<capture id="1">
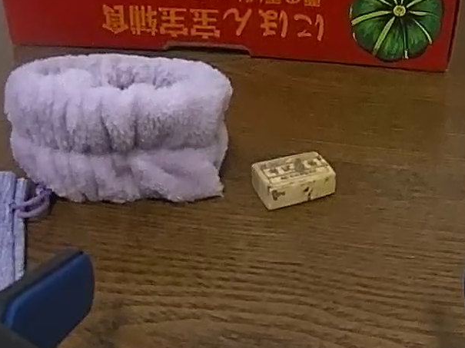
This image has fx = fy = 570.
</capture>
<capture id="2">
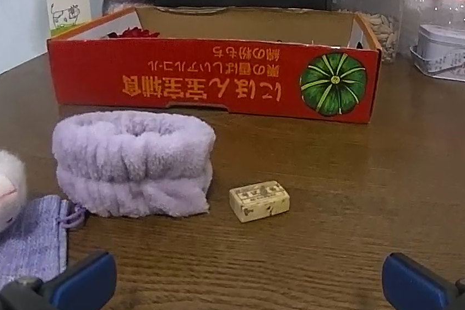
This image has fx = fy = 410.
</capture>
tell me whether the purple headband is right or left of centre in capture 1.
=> left
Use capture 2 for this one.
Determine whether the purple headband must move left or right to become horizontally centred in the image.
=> right
